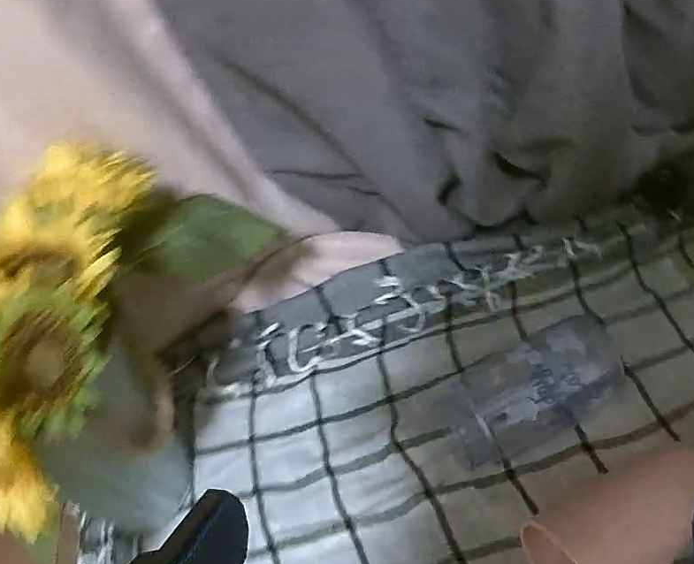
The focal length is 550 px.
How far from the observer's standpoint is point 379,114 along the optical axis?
0.39 metres

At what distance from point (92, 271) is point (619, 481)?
0.31m

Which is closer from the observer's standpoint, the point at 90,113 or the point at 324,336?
the point at 90,113

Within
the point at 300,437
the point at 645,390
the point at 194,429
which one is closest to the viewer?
the point at 645,390

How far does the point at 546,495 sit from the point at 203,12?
0.42m

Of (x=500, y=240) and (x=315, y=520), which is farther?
(x=500, y=240)

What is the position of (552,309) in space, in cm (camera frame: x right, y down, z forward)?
(17.7, 2.3, 44.7)

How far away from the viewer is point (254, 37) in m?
0.35

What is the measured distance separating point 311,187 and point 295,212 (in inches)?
1.09

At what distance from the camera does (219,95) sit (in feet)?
1.46

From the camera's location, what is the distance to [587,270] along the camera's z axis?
466 millimetres

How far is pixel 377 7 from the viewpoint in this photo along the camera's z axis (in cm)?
34.1

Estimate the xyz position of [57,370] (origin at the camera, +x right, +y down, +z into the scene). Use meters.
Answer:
(-0.146, 0.038, 0.240)

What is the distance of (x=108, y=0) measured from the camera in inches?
14.18

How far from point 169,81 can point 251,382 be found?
271mm

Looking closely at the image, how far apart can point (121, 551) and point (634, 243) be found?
1.771ft

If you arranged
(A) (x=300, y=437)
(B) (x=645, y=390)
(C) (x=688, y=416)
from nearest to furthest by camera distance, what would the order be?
(C) (x=688, y=416)
(B) (x=645, y=390)
(A) (x=300, y=437)

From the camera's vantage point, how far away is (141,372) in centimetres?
35.9

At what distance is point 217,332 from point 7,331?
260 mm

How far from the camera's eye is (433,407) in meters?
0.41

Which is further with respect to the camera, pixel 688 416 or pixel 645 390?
pixel 645 390

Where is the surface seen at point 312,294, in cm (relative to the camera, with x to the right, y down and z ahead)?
(-3.2, 1.1, 49.9)

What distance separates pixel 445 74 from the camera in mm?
387
